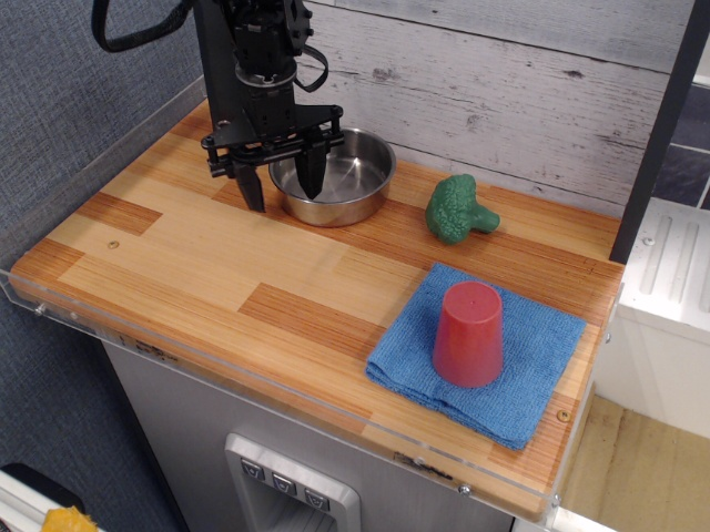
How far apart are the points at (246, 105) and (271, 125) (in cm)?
3.1
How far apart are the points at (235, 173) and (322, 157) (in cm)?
6.4
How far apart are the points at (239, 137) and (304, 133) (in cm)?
5.5
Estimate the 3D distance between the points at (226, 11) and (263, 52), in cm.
3.2
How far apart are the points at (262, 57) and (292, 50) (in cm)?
2.0
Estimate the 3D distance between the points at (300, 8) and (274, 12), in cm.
1.8
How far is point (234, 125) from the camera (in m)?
0.47
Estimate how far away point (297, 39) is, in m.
0.42
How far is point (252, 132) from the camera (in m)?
0.47
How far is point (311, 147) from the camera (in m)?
0.49
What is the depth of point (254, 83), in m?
0.43
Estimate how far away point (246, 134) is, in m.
0.47
